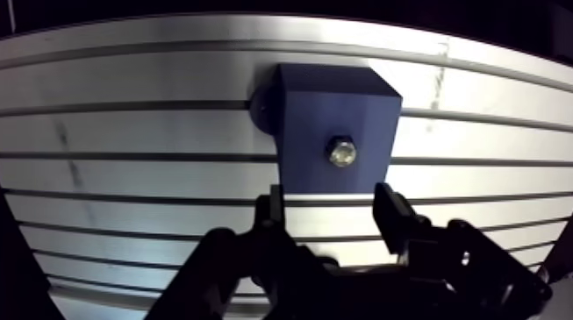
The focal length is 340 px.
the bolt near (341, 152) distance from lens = 21.0 cm.
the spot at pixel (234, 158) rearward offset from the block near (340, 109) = 9.7 cm.
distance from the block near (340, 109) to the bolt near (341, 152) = 2.7 cm.
